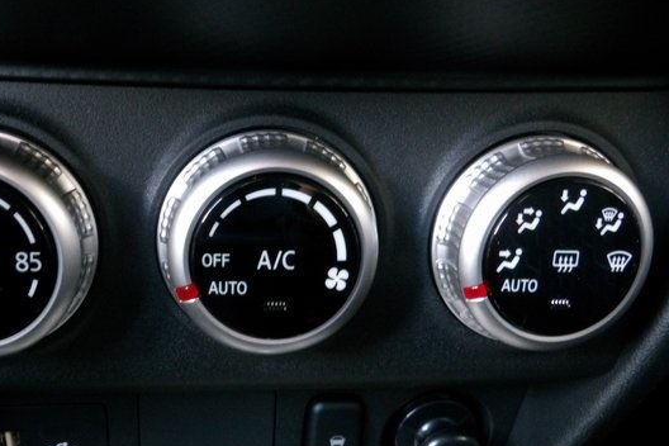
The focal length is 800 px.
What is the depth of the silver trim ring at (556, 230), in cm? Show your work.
Edges: (430, 242), (653, 242)
Actual span: about 6.0 cm
Apparent span = 653 - 430 = 223 px
Depth = focal length * actual span / apparent span = 800 * 6.0 / 223 = 21.5 cm
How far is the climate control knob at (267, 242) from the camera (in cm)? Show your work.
Edges: (155, 242), (379, 242)
Actual span: about 5.8 cm
Apparent span = 379 - 155 = 224 px
Depth = focal length * actual span / apparent span = 800 * 5.8 / 224 = 20.7 cm
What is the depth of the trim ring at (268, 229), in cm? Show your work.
Edges: (155, 241), (379, 241)
Actual span: about 5.8 cm
Apparent span = 379 - 155 = 224 px
Depth = focal length * actual span / apparent span = 800 * 5.8 / 224 = 20.7 cm
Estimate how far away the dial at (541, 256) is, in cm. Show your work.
Edges: (430, 242), (654, 242)
Actual span: about 6.0 cm
Apparent span = 654 - 430 = 224 px
Depth = focal length * actual span / apparent span = 800 * 6.0 / 224 = 21.4 cm
